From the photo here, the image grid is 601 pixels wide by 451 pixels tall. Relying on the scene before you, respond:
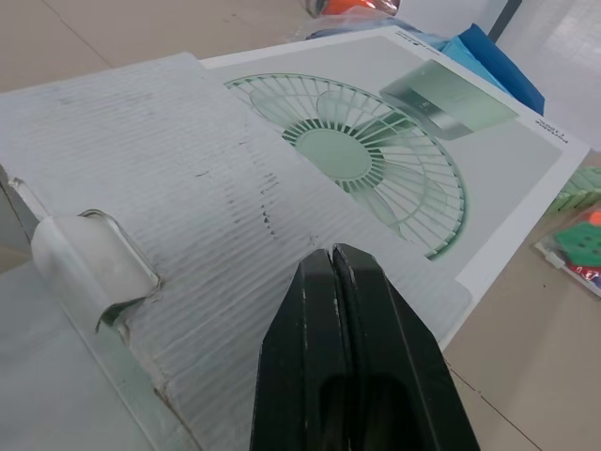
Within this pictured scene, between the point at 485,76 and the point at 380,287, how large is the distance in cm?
30.5

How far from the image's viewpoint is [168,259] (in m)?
0.10

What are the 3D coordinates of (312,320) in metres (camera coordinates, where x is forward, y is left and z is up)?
(0.070, -0.002, -0.018)

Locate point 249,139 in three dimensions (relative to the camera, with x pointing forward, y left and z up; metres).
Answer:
(0.137, 0.019, 0.032)

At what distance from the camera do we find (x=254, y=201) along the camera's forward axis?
119 millimetres

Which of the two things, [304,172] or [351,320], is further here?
[304,172]

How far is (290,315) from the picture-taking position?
75 millimetres

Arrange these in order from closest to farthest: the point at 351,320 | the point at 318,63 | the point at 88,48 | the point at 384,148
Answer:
the point at 351,320, the point at 384,148, the point at 318,63, the point at 88,48

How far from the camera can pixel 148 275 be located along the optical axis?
0.09 m

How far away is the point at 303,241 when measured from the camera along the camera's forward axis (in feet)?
0.37

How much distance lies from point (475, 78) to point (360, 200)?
0.486 ft

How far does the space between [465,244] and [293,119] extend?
0.08 meters

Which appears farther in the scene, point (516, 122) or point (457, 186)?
point (516, 122)

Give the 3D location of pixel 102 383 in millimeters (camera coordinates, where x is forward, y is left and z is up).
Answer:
(148, 80, -64)

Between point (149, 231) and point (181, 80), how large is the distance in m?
0.07

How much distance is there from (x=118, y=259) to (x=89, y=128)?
2.17 inches

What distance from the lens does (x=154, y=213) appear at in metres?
0.11

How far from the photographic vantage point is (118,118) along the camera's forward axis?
5.00 inches

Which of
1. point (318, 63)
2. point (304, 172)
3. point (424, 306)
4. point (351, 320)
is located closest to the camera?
point (351, 320)

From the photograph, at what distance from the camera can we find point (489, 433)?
17.0 cm

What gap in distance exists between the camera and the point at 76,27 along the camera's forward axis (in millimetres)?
315

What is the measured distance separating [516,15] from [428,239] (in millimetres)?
528

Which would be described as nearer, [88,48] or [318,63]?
[318,63]
